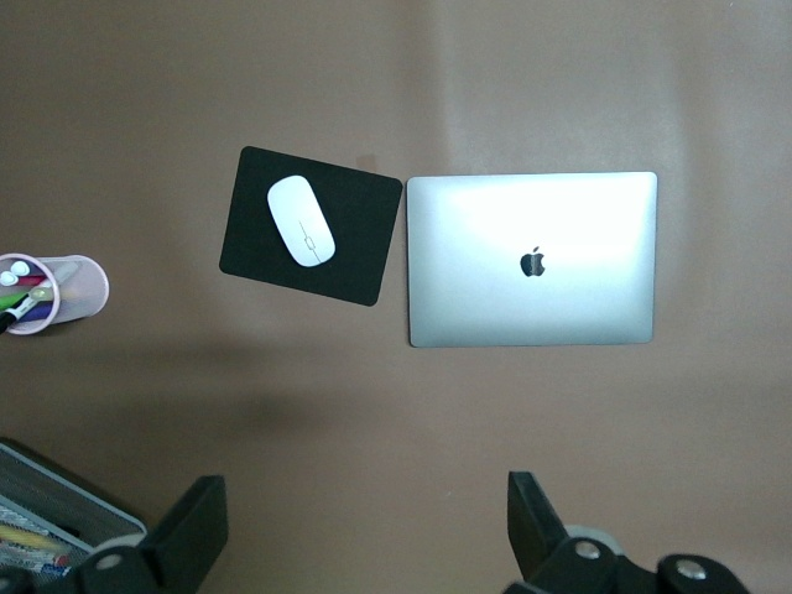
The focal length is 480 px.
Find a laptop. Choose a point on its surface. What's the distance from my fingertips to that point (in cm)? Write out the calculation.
Where the fingertips would meet: at (369, 483), depth ≈ 16.4 cm
Laptop: at (524, 260), depth ≈ 59.1 cm
Ahead = object depth - fingertip depth = 59.1 - 16.4 = 42.7 cm
Right of the fingertips ≈ 16.3 cm
Down from the fingertips ≈ -11.4 cm
Distance = √(ahead² + right² + down²) = √(42.7² + 16.3² + (-11.4)²) = 47.1 cm
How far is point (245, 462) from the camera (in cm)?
63.8
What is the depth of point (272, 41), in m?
0.578
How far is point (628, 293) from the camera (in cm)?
59.0
